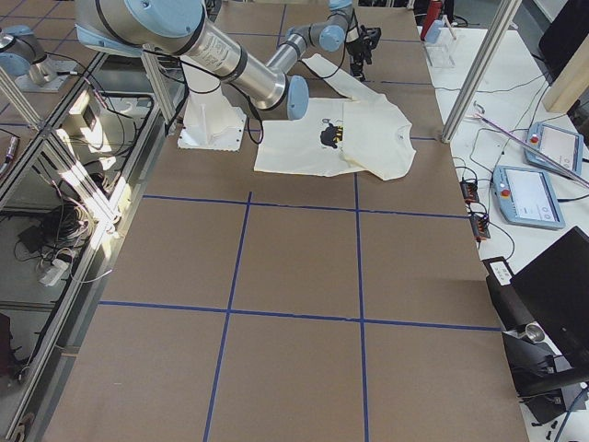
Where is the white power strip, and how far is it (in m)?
(58, 267), 1.840 m
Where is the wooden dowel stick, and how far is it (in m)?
(451, 30), 1.858 m
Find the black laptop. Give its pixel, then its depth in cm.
(555, 285), 86.3 cm
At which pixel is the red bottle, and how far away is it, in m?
(432, 16), 1.987 m
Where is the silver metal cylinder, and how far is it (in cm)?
(535, 332), 105.6 cm
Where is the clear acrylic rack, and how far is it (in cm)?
(439, 43), 193.9 cm
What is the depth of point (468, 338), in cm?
97.7
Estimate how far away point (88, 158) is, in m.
2.393
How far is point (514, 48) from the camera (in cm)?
208.1
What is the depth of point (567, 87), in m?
1.609
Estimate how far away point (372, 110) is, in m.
1.560
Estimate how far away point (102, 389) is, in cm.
90.2
